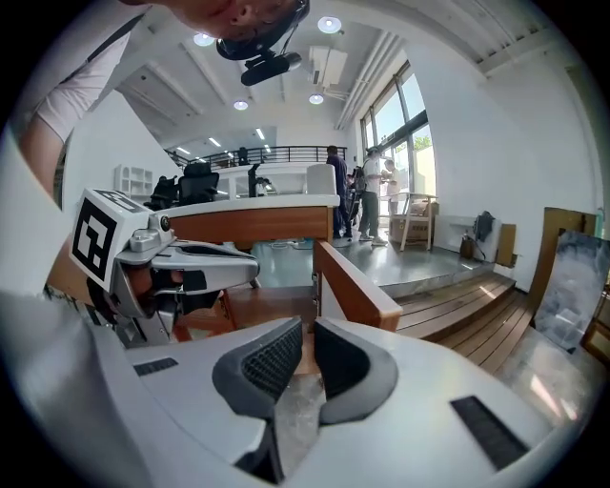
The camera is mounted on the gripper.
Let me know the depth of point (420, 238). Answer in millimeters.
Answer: 2290 mm.
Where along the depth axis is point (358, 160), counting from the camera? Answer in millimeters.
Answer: 5877 mm.
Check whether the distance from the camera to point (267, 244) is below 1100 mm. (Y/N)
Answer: N.
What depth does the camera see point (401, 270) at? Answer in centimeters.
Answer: 119.6 cm.
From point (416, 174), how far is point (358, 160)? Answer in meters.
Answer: 3.516 m.
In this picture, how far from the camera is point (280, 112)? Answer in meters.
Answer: 5.721 m.
